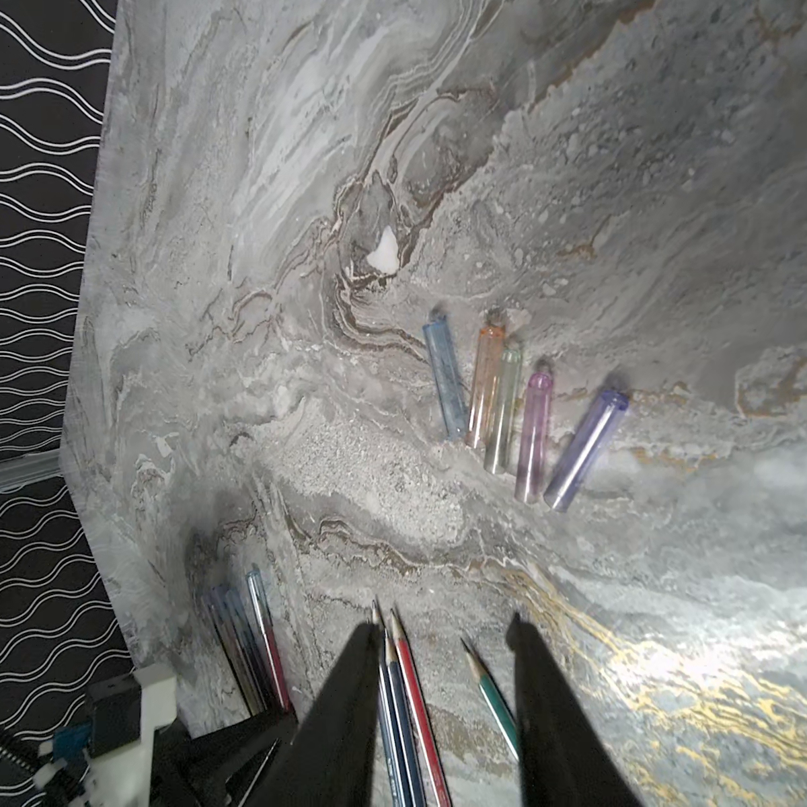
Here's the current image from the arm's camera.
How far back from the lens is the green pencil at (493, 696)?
21.8 centimetres

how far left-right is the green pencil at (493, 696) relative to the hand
right by 1.9 centimetres

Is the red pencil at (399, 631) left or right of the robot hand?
left

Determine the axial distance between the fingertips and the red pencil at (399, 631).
11.0 centimetres

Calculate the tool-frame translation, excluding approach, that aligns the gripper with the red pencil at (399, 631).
left by 3.2 centimetres; down by 13.8 centimetres

